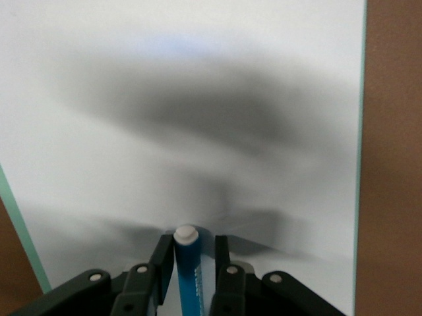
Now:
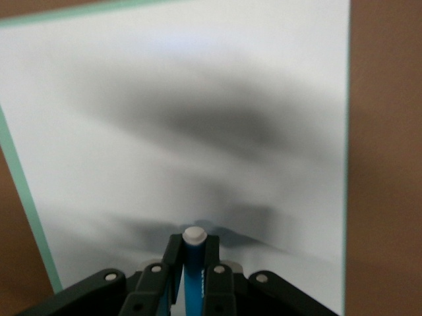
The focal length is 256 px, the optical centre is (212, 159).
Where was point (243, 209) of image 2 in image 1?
[246, 210]
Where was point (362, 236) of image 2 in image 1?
[375, 238]
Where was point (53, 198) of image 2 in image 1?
[37, 198]
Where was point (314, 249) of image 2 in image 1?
[323, 252]
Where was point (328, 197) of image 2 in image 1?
[339, 197]
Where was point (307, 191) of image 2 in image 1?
[317, 191]
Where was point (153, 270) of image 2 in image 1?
on the gripper
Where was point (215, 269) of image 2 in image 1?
on the gripper
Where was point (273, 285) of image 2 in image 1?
on the gripper
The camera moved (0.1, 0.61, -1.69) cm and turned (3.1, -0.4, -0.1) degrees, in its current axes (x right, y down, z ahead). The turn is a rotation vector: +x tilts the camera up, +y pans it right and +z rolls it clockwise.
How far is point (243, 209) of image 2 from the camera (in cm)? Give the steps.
Match in image 1: (246, 210)
Lens distortion: small
Corrected for the turn = (246, 210) rotated by (-3.1, 0.4, 0.1) degrees = (248, 225)
Shift in y = 225 - 209 = 16 px
Pixels from centre = 225 - 159 = 66 px
Depth = (focal length × move down - pixels from centre × move ahead) / shift = (256 × 0.61 - 66 × (-1.69)) / 16 = (156.16 - (-111.54)) / 16 = 267.7 / 16 = 16.7 cm
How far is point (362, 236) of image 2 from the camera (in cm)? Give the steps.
Match in image 1: (375, 238)
Lens distortion: small
Corrected for the turn = (375, 238) rotated by (-3.1, 0.4, 0.1) degrees = (380, 254)
Shift in x = 380 - 362 = 18 px
Pixels from centre = 380 - 212 = 168 px
Depth = (focal length × move right - pixels from centre × move ahead) / shift = (256 × 0.1 - 168 × (-1.69)) / 18 = (25.6 - (-283.92)) / 18 = 309.52 / 18 = 17.2 cm
